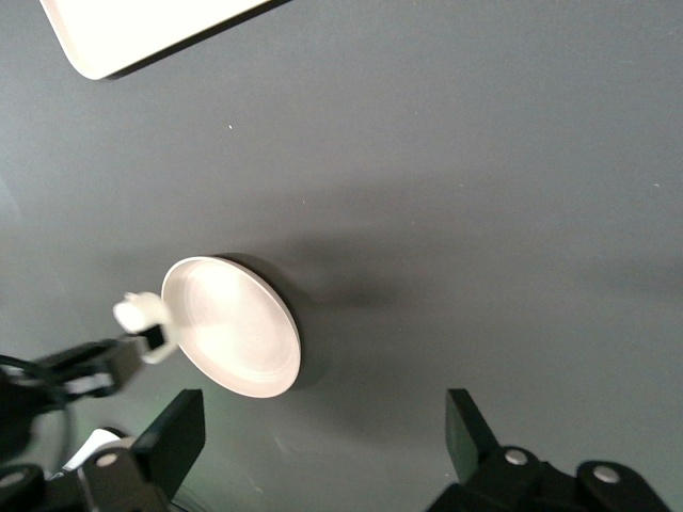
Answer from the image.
Operator: Depth-wise, which is further back, the spot at pixel <459, 294> or the plate at <229, 325>?
A) the spot at pixel <459, 294>
B) the plate at <229, 325>
Robot: B
Operator: How far away from the viewer does the spot at pixel <609, 485> sit?
A) 0.37 metres
B) 0.09 metres
C) 0.05 metres
D) 0.18 metres
Robot: B
Operator: Tell me the distance from the camera to the spot at pixel <65, 159>.
A) 0.89 metres
B) 0.51 metres
Robot: B
Operator: the spot at pixel <362, 493> or the spot at pixel <632, 353> nearer to camera
A) the spot at pixel <362, 493>
B) the spot at pixel <632, 353>
Robot: B
Operator: Determine whether the spot at pixel <61, 74> is positioned at a distance of less than 0.2 metres from the camera.
A) No
B) Yes
Robot: A
Operator: depth from camera for the spot at pixel <593, 434>
A) 0.38 metres
B) 0.24 metres
C) 0.60 metres
Robot: A
Operator: How far is the plate at <229, 325> from the spot at pixel <362, 493>?
A) 0.16 metres
B) 0.09 metres
C) 0.30 metres
D) 0.05 metres
Robot: C
